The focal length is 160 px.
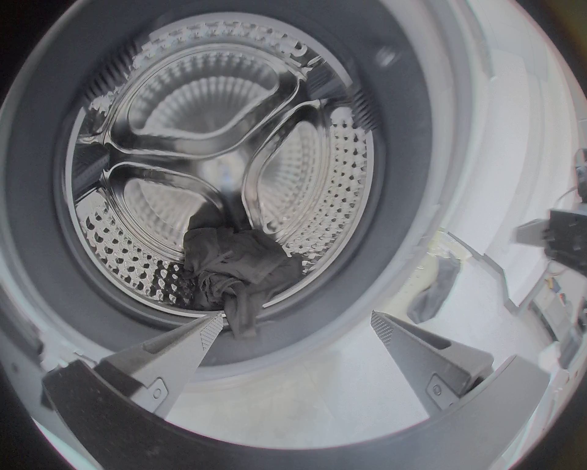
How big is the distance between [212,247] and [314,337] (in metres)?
0.235

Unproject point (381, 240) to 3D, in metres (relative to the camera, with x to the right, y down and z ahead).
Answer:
(0.100, 0.007, 0.167)

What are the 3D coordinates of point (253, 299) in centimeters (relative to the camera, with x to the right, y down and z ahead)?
(-6.0, 9.7, 22.6)

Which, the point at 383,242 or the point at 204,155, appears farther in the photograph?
the point at 204,155

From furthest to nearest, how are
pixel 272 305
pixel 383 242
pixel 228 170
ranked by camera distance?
pixel 228 170
pixel 272 305
pixel 383 242

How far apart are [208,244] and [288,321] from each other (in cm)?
20.5

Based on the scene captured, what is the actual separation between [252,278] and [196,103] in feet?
1.068

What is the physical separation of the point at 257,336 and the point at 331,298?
0.364ft

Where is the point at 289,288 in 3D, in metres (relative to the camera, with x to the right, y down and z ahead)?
(-0.006, 0.084, 0.241)

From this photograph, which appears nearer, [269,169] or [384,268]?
[384,268]

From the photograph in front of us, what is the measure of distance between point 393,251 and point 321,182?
0.282 m

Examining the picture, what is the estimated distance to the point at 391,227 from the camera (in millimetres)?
154

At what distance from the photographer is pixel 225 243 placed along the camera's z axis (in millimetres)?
296

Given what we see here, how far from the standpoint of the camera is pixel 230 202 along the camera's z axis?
1.059 ft

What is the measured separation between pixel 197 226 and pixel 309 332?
31.3 centimetres

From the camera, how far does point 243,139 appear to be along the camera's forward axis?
0.856 ft

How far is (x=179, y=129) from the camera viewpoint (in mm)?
210

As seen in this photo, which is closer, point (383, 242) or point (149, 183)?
point (383, 242)

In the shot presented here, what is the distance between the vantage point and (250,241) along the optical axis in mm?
313

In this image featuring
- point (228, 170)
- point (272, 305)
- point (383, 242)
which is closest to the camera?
point (383, 242)

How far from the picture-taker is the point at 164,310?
0.143 m

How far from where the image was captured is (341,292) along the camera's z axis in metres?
0.198

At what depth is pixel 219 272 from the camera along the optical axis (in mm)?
254
